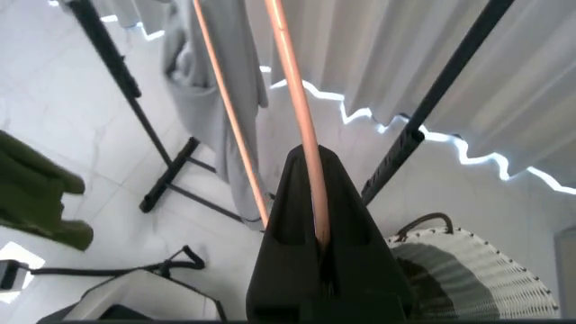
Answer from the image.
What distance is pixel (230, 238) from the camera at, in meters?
roughly 1.131 meters
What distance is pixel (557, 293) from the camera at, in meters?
roughly 1.088 meters
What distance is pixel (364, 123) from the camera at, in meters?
roughly 1.446 meters
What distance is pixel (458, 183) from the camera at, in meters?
roughly 1.311 meters
